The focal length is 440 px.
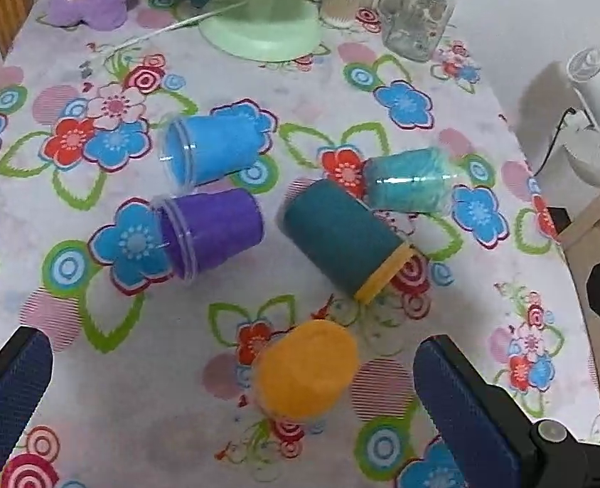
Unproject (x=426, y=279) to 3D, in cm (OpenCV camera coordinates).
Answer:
(12.7, 3.7, 42.5)

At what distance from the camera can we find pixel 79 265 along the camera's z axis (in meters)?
0.36

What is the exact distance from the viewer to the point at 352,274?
366mm

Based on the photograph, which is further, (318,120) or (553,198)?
(553,198)

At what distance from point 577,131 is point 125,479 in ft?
3.12

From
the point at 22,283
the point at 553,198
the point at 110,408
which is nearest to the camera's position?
the point at 110,408

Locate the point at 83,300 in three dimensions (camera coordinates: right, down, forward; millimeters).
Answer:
(-185, 52, 343)

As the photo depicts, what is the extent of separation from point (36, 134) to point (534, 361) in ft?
1.96

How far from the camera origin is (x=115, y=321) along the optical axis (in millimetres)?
343

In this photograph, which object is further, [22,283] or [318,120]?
[318,120]

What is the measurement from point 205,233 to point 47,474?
237 millimetres

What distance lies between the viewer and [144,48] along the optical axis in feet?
1.66

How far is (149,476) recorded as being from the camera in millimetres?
291

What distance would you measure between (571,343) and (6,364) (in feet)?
1.72

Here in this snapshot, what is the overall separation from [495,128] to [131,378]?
1.816 ft

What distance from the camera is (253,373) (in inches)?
13.78

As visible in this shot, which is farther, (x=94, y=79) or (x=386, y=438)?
(x=94, y=79)

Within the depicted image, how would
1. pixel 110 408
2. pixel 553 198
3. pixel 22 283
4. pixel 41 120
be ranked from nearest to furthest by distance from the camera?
pixel 110 408, pixel 22 283, pixel 41 120, pixel 553 198

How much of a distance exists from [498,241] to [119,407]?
1.390ft

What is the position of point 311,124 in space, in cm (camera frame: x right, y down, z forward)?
(1.6, -13.8, 49.4)

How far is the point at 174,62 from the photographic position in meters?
0.50

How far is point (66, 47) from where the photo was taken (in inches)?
18.90

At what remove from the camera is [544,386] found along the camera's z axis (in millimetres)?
396
